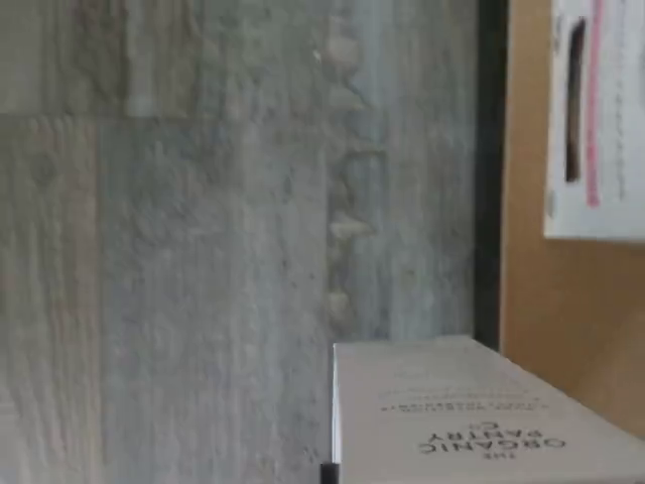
Question: Give me the depth of the surface at x=107, y=81.
Answer: Somewhere near 0.381 m.

Question: Give me the depth of the surface at x=221, y=124.
Answer: Somewhere near 0.384 m.

Question: Give me the depth of the surface at x=346, y=36.
Answer: Somewhere near 0.384 m.

